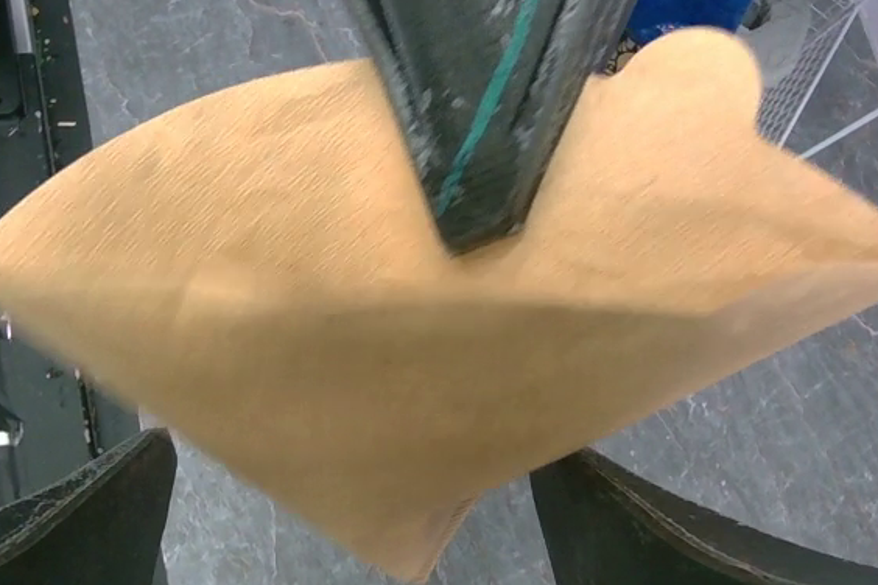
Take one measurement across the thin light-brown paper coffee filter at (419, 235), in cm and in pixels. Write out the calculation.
Actual size ≈ 7.5 cm
Endpoints: (319, 67), (553, 458)
Size in the image = sqrt((553 - 319)^2 + (458 - 67)^2) = 456 px
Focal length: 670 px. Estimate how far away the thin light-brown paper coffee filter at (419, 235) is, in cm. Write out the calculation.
Depth = focal length * actual size / size in the image = 670 * 7.5 / 456 = 11.0 cm
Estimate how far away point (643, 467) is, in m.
0.500
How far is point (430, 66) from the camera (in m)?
0.098
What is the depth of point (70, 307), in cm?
11.0
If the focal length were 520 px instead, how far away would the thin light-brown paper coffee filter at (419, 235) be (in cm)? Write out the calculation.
Depth = focal length * actual size / size in the image = 520 * 7.5 / 456 = 8.6 cm
